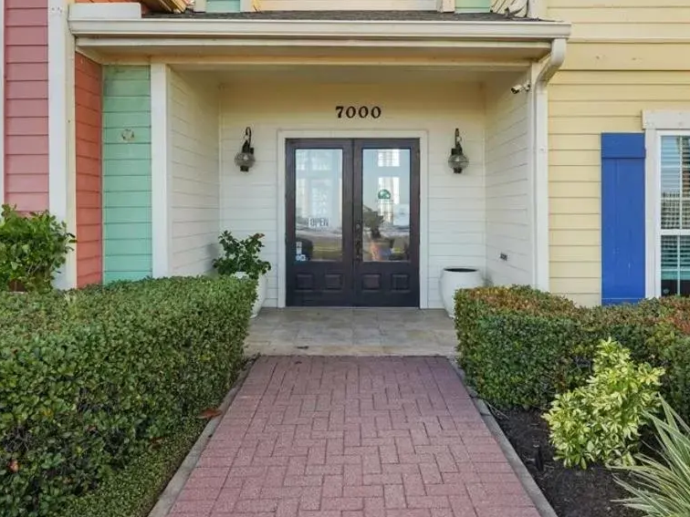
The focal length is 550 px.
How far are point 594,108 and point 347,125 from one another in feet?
10.2

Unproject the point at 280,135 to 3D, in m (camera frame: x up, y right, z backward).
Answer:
(1.65, -0.85, -7.24)

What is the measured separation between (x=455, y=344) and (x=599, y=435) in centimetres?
249

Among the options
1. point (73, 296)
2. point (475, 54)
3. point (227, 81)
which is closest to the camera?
point (73, 296)

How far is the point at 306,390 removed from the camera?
14.4ft

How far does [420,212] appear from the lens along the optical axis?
7260 millimetres

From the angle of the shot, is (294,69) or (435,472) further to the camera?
(294,69)

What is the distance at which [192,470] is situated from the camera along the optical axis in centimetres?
324

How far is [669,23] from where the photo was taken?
513cm

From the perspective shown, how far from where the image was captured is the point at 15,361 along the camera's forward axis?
2.53 metres

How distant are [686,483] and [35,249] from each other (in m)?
4.72

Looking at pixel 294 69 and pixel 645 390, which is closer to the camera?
pixel 645 390

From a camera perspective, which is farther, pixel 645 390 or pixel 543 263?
pixel 543 263

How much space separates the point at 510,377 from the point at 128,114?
13.9 feet

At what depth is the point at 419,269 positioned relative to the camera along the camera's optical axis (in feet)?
24.0

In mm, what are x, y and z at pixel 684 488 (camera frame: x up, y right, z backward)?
(-985, 1463, -2398)

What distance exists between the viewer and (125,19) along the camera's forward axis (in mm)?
4779

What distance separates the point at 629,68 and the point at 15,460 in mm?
5684

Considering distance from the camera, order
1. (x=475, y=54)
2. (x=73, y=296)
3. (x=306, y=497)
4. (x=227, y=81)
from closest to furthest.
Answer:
(x=306, y=497) → (x=73, y=296) → (x=475, y=54) → (x=227, y=81)

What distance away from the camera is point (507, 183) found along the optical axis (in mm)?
6189

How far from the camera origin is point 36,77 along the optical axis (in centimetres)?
476

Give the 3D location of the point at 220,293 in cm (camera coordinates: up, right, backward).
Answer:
(-26, -95, -426)

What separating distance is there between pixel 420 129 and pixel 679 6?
123 inches
